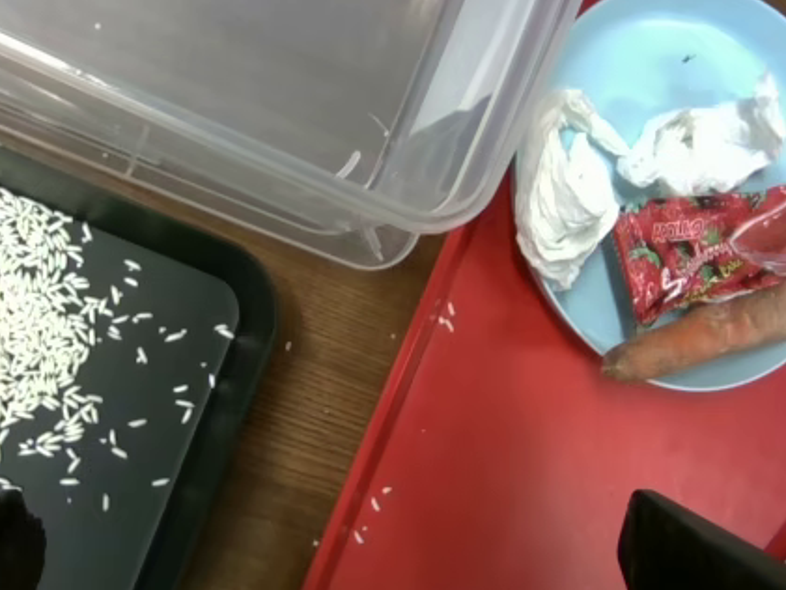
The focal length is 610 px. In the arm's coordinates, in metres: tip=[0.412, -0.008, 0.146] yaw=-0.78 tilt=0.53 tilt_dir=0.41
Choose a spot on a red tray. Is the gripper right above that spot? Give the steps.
Red tray: at (510, 449)
Spot straight below the gripper: (251, 411)
Offset right in the image ≈ 0.117 m
Offset up in the image ≈ -0.022 m
Image right, in the arm's axes = (cos(yaw), sin(yaw)) = (cos(-0.78), sin(-0.78)) = (0.711, -0.703)
Image up, in the arm's axes = (-sin(yaw), cos(yaw)) = (0.703, 0.711)
Move = offset right · image right + offset up · image up = 0.117 · (0.711, -0.703) + (-0.022) · (0.703, 0.711) = (0.068, -0.098) m
Goal = tip + move = (0.412, -0.008) + (0.068, -0.098) = (0.480, -0.106) m
Distance to move = √(0.068² + (-0.098)²) = 0.119 m
Lined up (within 0.02 m)? 0.119 ≥ 0.02, so no
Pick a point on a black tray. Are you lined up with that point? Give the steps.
Black tray: at (215, 279)
Spot straight below the gripper: (251, 411)
Offset right in the image ≈ -0.013 m
Offset up in the image ≈ 0.050 m
Image right, in the arm's axes = (cos(yaw), sin(yaw)) = (cos(-0.78), sin(-0.78)) = (0.711, -0.703)
Image up, in the arm's axes = (-sin(yaw), cos(yaw)) = (0.703, 0.711)
Move = offset right · image right + offset up · image up = -0.013 · (0.711, -0.703) + 0.050 · (0.703, 0.711) = (0.026, 0.045) m
Goal = tip + move = (0.412, -0.008) + (0.026, 0.045) = (0.438, 0.037) m
Distance to move = √(0.026² + 0.045²) = 0.052 m
Lined up (within 0.02 m)? 0.052 ≥ 0.02, so no
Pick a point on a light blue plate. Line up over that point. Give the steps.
Light blue plate: at (676, 43)
Spot straight below the gripper: (251, 411)
Offset right in the image ≈ 0.200 m
Offset up in the image ≈ 0.169 m
Image right, in the arm's axes = (cos(yaw), sin(yaw)) = (cos(-0.78), sin(-0.78)) = (0.711, -0.703)
Image up, in the arm's axes = (-sin(yaw), cos(yaw)) = (0.703, 0.711)
Move = offset right · image right + offset up · image up = 0.200 · (0.711, -0.703) + 0.169 · (0.703, 0.711) = (0.261, -0.020) m
Goal = tip + move = (0.412, -0.008) + (0.261, -0.020) = (0.673, -0.028) m
Distance to move = √(0.261² + (-0.020)²) = 0.262 m
Already lined up (within 0.02 m)? 0.262 ≥ 0.02, so no
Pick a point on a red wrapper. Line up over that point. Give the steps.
Red wrapper: at (710, 249)
Spot straight below the gripper: (251, 411)
Offset right in the image ≈ 0.195 m
Offset up in the image ≈ 0.068 m
Image right, in the arm's axes = (cos(yaw), sin(yaw)) = (cos(-0.78), sin(-0.78)) = (0.711, -0.703)
Image up, in the arm's axes = (-sin(yaw), cos(yaw)) = (0.703, 0.711)
Move = offset right · image right + offset up · image up = 0.195 · (0.711, -0.703) + 0.068 · (0.703, 0.711) = (0.186, -0.089) m
Goal = tip + move = (0.412, -0.008) + (0.186, -0.089) = (0.598, -0.097) m
Distance to move = √(0.186² + (-0.089)²) = 0.206 m
Already lined up (within 0.02 m)? 0.206 ≥ 0.02, so no
